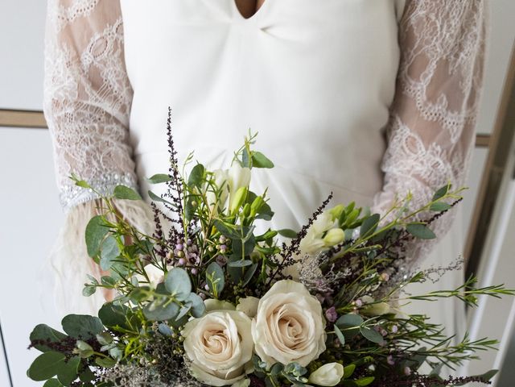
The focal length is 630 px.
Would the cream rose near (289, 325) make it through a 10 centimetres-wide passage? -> Yes.
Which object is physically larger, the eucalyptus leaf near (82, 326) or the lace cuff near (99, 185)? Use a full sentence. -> By real-world size, the winner out of the lace cuff near (99, 185) and the eucalyptus leaf near (82, 326) is the lace cuff.
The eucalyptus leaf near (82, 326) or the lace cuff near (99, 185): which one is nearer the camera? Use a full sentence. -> Of the eucalyptus leaf near (82, 326) and the lace cuff near (99, 185), the one in front from the camera's view is the eucalyptus leaf.
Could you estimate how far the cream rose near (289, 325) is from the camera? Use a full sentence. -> The photo places the cream rose near (289, 325) at a depth of 57.6 centimetres.
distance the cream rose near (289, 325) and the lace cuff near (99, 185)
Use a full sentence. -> Measured point to point, the cream rose near (289, 325) and the lace cuff near (99, 185) are 50.1 centimetres apart.
